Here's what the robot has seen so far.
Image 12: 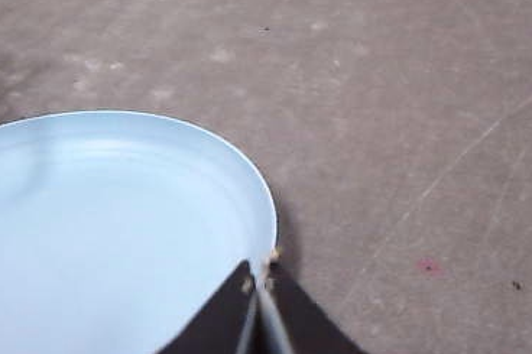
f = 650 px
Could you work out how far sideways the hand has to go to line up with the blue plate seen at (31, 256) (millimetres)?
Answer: 107 to the left
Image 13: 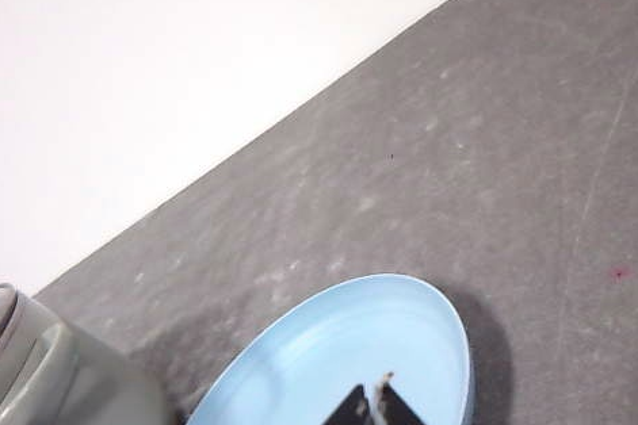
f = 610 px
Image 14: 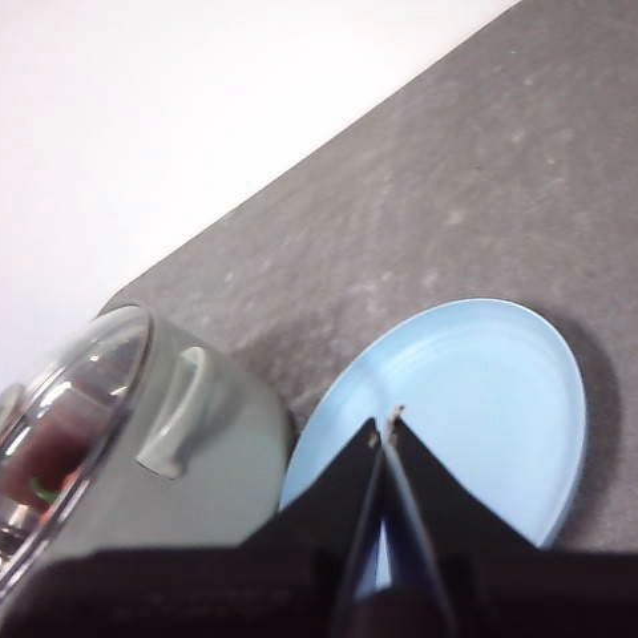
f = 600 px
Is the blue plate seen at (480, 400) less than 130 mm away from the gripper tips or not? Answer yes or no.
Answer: No
